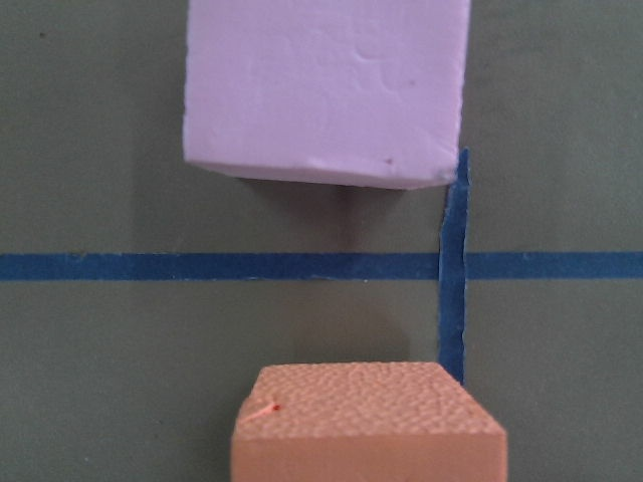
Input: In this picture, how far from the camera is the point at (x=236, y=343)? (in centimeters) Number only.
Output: 16.8
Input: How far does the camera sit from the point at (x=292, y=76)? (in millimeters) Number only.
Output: 104
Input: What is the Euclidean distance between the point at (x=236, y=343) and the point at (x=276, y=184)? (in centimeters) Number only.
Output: 5.9
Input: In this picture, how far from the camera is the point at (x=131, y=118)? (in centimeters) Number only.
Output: 16.2
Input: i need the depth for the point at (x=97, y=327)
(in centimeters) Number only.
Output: 16.8
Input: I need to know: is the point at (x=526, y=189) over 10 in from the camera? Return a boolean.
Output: False
